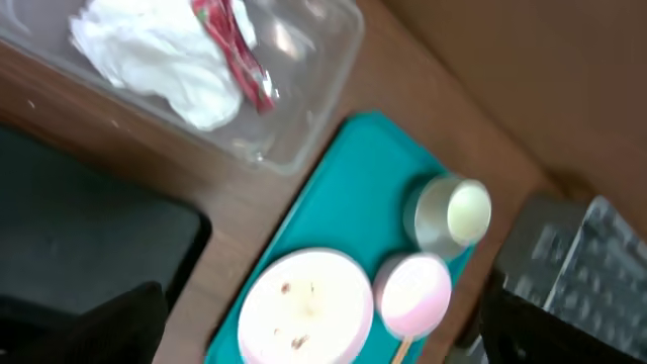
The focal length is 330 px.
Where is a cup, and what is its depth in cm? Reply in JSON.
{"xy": [448, 206], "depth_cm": 41.3}
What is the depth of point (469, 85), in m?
0.510
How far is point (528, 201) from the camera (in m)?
0.593
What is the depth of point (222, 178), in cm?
39.1
